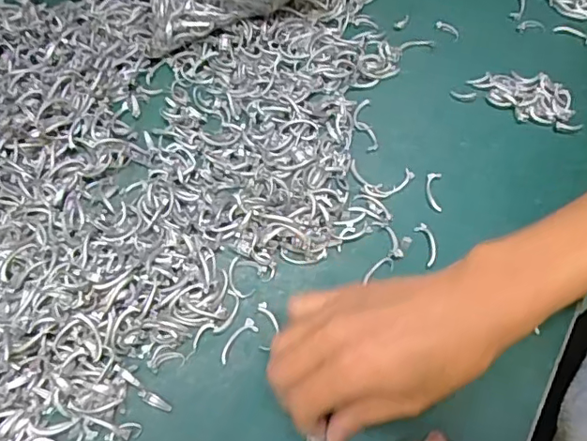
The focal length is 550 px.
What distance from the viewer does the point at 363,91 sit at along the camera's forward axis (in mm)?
428

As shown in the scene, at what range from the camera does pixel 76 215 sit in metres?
0.374

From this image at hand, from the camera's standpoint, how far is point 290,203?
14.62 inches

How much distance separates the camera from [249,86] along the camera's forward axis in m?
0.430

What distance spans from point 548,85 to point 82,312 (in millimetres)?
365

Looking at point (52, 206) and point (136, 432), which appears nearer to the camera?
point (136, 432)

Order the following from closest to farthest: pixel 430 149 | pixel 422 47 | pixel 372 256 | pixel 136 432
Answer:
pixel 136 432 < pixel 372 256 < pixel 430 149 < pixel 422 47

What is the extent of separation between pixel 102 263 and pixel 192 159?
0.327 feet

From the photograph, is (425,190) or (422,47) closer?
(425,190)

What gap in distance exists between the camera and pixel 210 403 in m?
0.316

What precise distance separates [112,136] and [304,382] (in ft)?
0.812

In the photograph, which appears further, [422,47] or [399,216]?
[422,47]

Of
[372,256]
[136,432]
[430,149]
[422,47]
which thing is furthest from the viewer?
[422,47]

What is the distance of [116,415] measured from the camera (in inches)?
12.25

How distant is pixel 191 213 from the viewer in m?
0.375

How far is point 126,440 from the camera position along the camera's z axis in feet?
1.001

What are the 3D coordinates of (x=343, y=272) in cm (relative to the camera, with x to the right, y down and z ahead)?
(3.2, 3.3, 35.4)

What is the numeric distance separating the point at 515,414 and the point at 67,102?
37.4 cm

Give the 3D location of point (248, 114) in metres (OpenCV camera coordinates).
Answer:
(-0.033, -0.080, 0.414)

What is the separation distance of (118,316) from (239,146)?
147 mm

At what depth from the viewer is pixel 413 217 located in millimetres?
370

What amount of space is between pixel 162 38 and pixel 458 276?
0.996 feet

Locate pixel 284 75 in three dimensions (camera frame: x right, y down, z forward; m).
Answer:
(-0.007, -0.113, 0.432)
